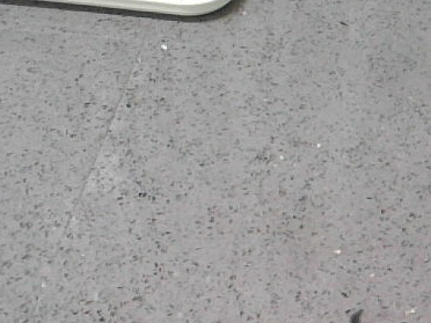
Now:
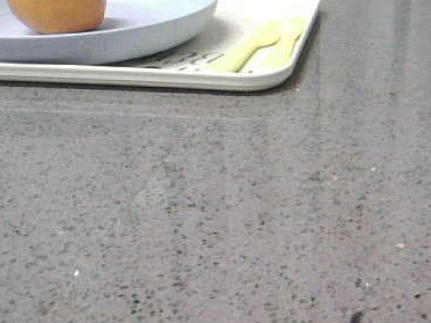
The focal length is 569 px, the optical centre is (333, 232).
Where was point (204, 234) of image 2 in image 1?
[157, 234]
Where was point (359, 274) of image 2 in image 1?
[299, 286]
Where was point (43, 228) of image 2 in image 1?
[1, 225]
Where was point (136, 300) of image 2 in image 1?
[101, 317]
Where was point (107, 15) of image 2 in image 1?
out of view
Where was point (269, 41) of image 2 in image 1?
out of view
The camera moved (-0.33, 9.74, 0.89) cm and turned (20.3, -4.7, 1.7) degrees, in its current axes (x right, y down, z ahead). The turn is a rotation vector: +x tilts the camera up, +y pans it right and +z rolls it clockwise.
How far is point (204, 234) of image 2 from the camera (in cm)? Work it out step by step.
Match in image 1: (157, 234)
Lens distortion: small
With the camera's turn undone = (157, 234) rotated by (-20.3, 4.7, -1.7) degrees = (201, 447)
Parallax in y = 447 - 234 = 213 px
Pixels from centre = 447 - 232 = 215 px
Depth = (focal length · move down - pixels from centre · move ahead) / parallax = (569 · 9.74 - 215 · 0.89) / 213 = (5542.06 - 191.35) / 213 = 5350.71 / 213 = 25.1 cm
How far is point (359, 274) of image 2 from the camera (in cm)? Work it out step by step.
Match in image 1: (299, 286)
Lens distortion: small
With the camera's turn undone = (299, 286) rotated by (-20.3, 4.7, -1.7) degrees = (350, 506)
Parallax in y = 506 - 274 = 232 px
Pixels from centre = 506 - 232 = 274 px
Depth = (focal length · move down - pixels from centre · move ahead) / parallax = (569 · 9.74 - 274 · 0.89) / 232 = (5542.06 - 243.86) / 232 = 5298.2 / 232 = 22.8 cm
